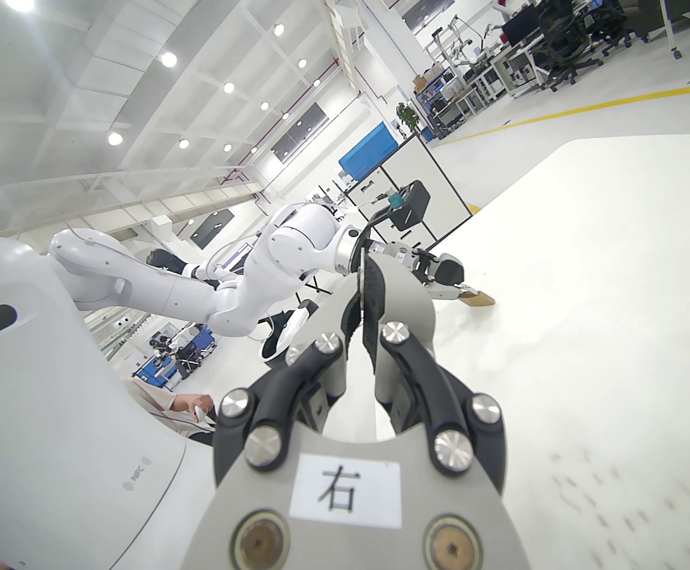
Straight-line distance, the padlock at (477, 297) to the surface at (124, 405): 500 millimetres.
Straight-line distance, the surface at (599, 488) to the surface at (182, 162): 6072 millimetres.
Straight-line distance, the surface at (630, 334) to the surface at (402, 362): 263 millimetres.
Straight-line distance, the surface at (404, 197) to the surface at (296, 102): 6495 millimetres.
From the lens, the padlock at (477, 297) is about 366 millimetres away.
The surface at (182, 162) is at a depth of 4720 millimetres.
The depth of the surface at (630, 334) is 210 millimetres.
